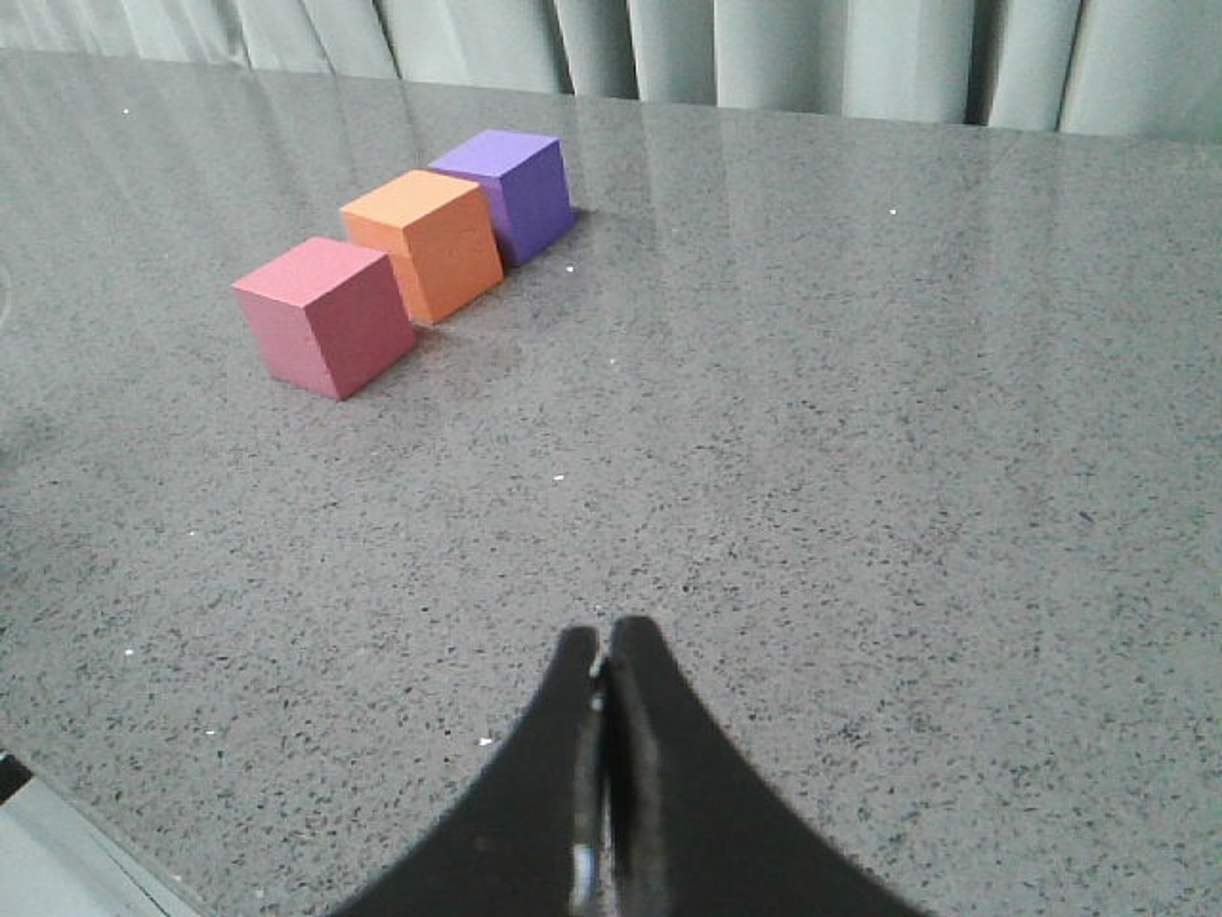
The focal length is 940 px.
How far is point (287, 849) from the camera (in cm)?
29.8
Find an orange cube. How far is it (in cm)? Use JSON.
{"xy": [426, 218], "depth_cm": 52.3}
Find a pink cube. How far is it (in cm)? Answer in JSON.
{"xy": [325, 314], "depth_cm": 47.6}
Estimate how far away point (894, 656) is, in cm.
32.1
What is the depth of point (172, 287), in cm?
64.1
